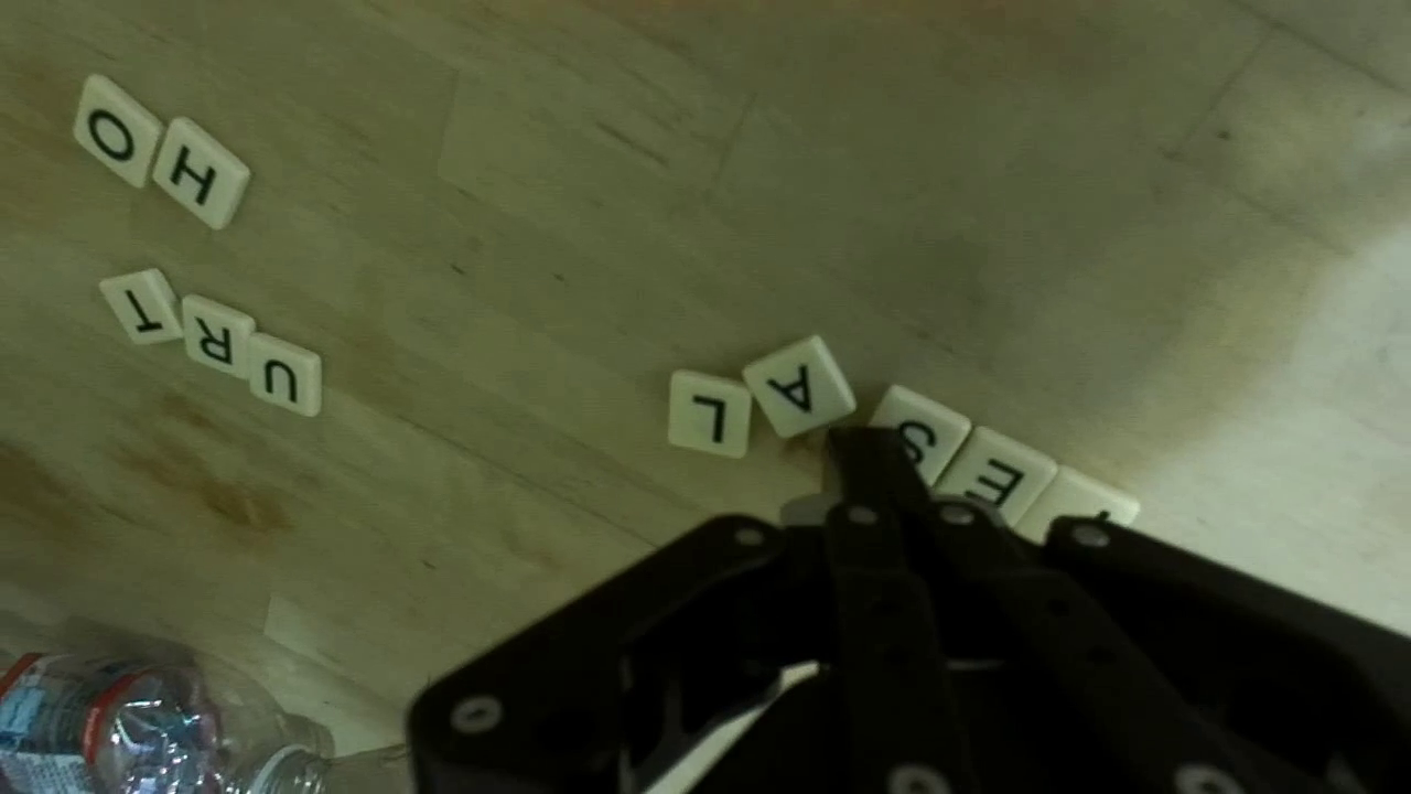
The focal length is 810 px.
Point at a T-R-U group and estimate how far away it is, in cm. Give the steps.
Location: (217, 333)
Opposite edges: (101, 283), (321, 395)
Span in the image = sqrt((321 - 101)^2 + (395 - 283)^2) = 247 px
Physical span ≈ 6.4 cm
Depth = focal length * physical span / span in the image = 810 * 6.4 / 247 = 21.0 cm
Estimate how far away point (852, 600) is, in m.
0.10
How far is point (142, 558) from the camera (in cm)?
27.2
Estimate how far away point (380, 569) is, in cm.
24.4
